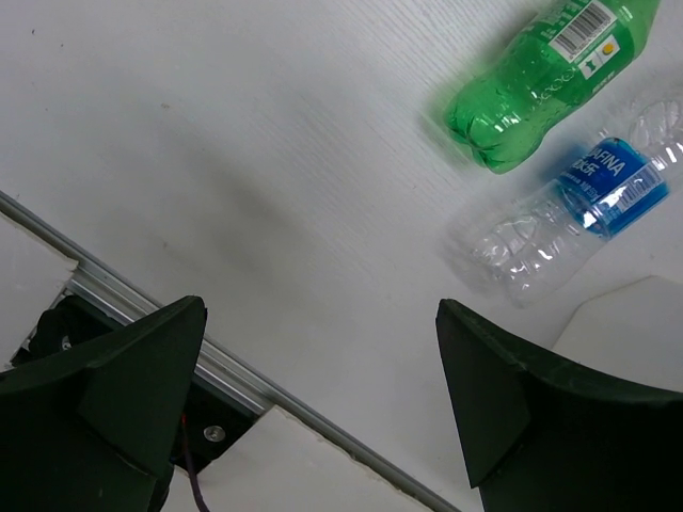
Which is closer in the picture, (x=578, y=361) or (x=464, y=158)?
(x=464, y=158)

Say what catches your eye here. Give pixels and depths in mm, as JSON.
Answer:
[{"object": "aluminium rail", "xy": [126, 298], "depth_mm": 349}]

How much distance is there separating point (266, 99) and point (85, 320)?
236 millimetres

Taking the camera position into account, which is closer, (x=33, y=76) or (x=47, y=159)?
(x=33, y=76)

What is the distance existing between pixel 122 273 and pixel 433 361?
0.277 metres

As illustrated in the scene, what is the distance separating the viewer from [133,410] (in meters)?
0.098

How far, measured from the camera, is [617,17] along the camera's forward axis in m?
0.223

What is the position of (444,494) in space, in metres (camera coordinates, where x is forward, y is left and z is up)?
(0.441, -0.118, -0.249)

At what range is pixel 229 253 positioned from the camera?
0.335 metres

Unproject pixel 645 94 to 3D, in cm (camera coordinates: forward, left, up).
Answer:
(29.4, -22.1, 11.8)

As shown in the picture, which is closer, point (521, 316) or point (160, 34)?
point (160, 34)

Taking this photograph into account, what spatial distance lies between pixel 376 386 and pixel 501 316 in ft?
0.420

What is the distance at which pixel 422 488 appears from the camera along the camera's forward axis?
43.7 cm

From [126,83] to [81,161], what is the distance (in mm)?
68

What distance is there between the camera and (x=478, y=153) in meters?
0.270

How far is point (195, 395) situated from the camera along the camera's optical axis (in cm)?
37.8

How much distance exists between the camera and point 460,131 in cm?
26.6

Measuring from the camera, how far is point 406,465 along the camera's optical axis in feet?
1.393
